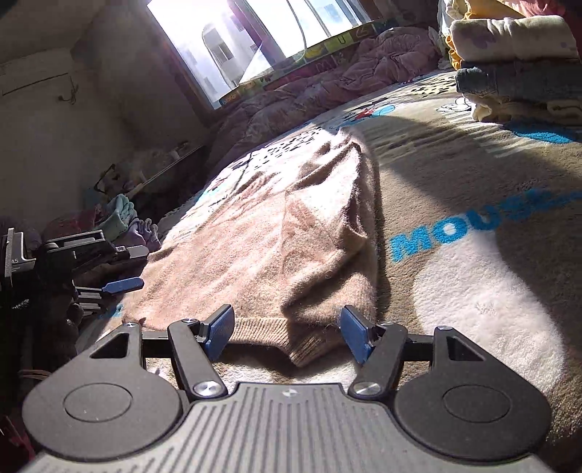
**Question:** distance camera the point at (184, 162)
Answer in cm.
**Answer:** 186

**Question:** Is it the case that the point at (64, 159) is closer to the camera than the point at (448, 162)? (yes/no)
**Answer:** no

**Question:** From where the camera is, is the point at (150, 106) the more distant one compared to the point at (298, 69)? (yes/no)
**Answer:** yes

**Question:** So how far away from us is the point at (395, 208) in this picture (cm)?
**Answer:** 24

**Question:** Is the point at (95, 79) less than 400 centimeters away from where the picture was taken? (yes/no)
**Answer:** yes

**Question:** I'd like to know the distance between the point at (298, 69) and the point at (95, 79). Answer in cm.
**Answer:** 193

